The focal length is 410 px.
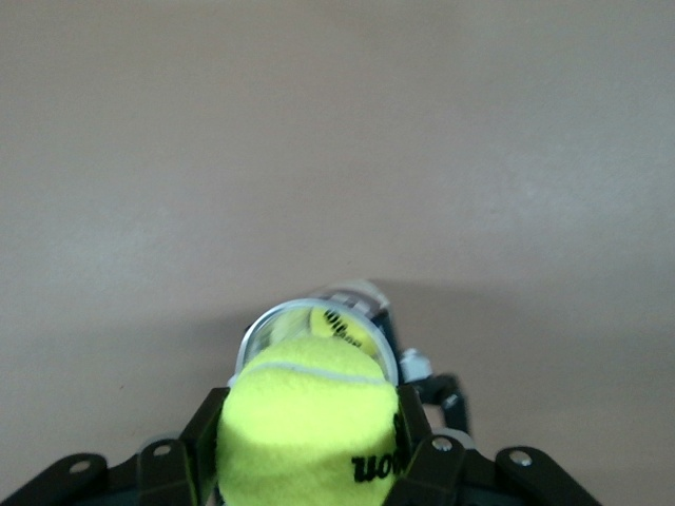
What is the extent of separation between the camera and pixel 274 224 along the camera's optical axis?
406 mm

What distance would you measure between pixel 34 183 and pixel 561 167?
1.763 ft

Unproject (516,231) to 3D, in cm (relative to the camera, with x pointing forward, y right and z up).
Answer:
(37.9, 16.4, 2.2)

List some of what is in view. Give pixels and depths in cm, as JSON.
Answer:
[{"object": "ball", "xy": [307, 432], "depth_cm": 11.5}]

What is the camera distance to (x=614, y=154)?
36.9 centimetres

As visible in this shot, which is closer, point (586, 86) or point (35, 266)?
point (586, 86)

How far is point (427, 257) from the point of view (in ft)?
1.276

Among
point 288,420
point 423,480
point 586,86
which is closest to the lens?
point 423,480

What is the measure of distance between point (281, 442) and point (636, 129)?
0.417m

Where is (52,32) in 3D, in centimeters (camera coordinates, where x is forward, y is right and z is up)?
(43.2, -30.7, 23.7)

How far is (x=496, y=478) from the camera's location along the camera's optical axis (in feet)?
0.338

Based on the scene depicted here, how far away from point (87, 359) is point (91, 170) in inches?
7.92

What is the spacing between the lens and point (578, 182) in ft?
1.223

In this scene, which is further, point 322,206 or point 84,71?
point 84,71

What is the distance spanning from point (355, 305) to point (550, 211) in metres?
0.254

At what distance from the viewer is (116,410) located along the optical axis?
42.6 cm

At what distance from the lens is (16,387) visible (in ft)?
1.442

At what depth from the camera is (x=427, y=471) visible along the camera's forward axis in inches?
3.90
